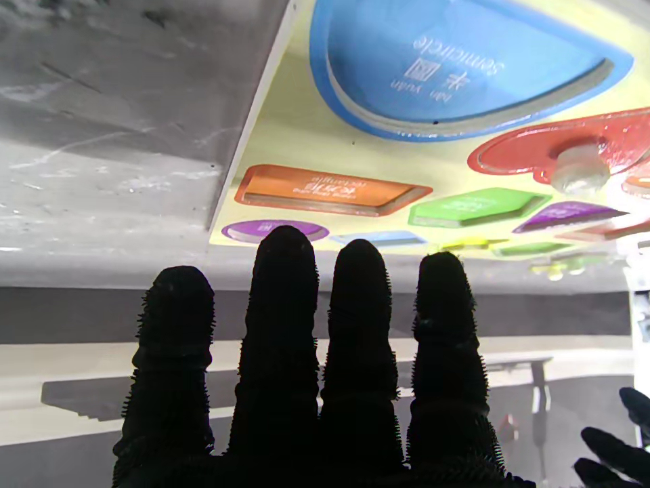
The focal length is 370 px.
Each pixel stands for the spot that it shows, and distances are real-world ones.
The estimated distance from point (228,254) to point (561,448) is 92.3 centimetres.
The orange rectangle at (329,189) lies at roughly 13.0 centimetres from the camera.
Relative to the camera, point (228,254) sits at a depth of 26.7 centimetres.
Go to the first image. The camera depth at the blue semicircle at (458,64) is 6.5 centimetres.
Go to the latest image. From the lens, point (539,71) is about 6.6 centimetres away.
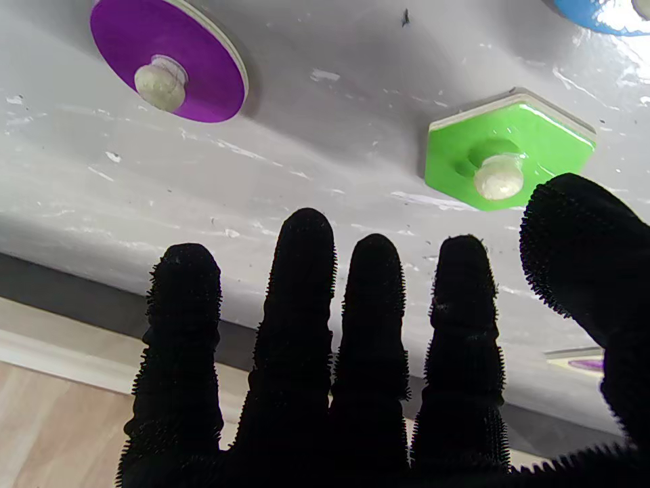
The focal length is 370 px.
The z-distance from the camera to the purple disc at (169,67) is 10.7 centimetres.
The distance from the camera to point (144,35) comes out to 10.2 centimetres.
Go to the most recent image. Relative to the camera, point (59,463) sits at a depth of 40.8 centimetres.
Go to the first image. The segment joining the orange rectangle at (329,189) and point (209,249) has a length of 14.1 centimetres.
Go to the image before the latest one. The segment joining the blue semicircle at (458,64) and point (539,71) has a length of 1.6 centimetres.
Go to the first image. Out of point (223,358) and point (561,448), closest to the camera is point (223,358).
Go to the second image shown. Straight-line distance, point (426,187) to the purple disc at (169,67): 9.0 centimetres.
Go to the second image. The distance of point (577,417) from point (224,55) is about 81.4 centimetres.
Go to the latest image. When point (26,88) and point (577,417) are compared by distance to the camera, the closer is point (26,88).
